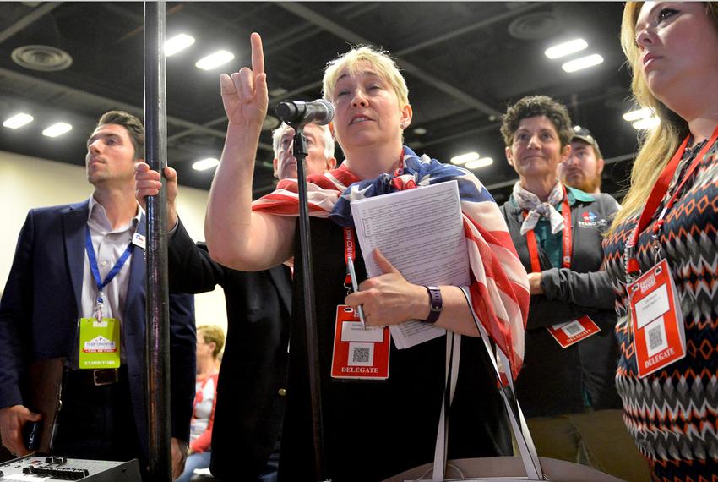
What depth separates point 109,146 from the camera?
2.49 m

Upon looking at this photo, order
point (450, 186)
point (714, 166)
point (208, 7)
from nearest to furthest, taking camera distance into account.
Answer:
point (714, 166) < point (450, 186) < point (208, 7)

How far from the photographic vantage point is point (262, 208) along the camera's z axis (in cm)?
140

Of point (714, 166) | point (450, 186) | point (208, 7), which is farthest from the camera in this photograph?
point (208, 7)

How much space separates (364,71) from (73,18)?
13.2 ft

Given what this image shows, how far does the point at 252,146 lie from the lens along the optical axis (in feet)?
3.95

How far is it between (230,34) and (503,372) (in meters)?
4.45

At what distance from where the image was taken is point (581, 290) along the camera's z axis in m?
2.04

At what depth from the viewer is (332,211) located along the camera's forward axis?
1361 millimetres

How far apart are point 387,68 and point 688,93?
68 centimetres

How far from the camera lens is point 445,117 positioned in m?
6.96

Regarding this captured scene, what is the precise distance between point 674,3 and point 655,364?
2.34ft

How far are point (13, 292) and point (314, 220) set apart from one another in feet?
4.16

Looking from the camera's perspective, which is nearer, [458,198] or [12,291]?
[458,198]

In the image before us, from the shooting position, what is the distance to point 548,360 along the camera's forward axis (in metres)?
2.11

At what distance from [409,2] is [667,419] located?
437cm

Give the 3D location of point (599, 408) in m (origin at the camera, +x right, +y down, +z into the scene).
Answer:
(0.78, 0.54, 2.04)

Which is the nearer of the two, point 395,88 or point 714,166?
point 714,166

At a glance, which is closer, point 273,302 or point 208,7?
point 273,302

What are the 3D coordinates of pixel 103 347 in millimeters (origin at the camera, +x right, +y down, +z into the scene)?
(-811, 339, 2002)

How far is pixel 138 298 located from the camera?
6.82 ft

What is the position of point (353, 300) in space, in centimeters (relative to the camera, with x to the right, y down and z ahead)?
(-1, 11, 119)

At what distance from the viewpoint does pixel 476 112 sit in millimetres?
6840
